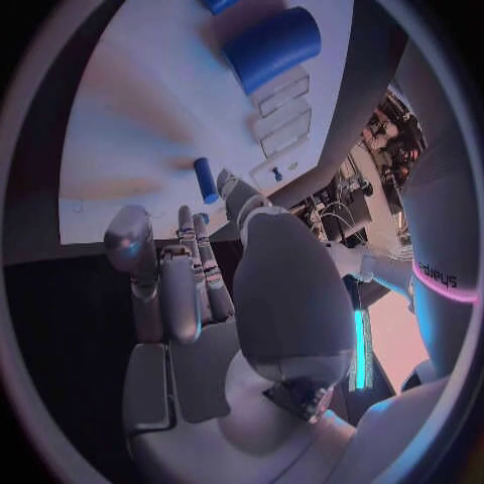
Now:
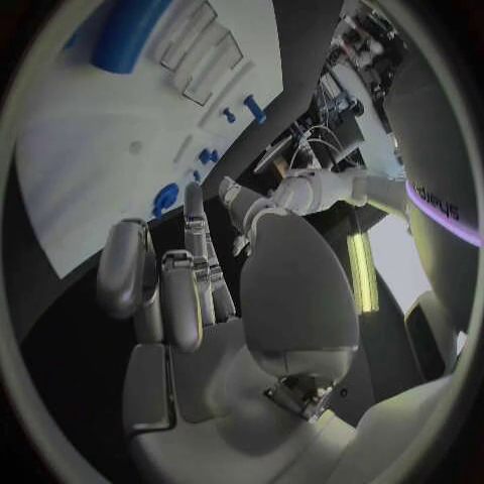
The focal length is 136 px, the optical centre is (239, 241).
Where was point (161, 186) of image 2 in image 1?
[196, 212]
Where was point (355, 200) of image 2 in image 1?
[361, 275]
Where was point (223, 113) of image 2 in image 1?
[272, 170]
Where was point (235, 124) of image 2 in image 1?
[277, 183]
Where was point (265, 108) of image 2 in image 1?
[300, 176]
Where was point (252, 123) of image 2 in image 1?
[286, 186]
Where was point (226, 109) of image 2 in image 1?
[275, 168]
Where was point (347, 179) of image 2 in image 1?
[357, 256]
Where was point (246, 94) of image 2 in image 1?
[293, 161]
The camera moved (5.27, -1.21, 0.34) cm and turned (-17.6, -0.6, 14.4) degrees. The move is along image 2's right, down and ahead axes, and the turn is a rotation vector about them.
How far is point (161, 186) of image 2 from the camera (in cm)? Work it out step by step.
In image 1: (196, 212)
Lens distortion: too large to triangulate
Depth by eye ≈ 23.4 cm
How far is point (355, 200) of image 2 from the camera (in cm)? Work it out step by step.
In image 1: (361, 275)
Lens distortion: too large to triangulate
Depth by eye ≈ 37.2 cm
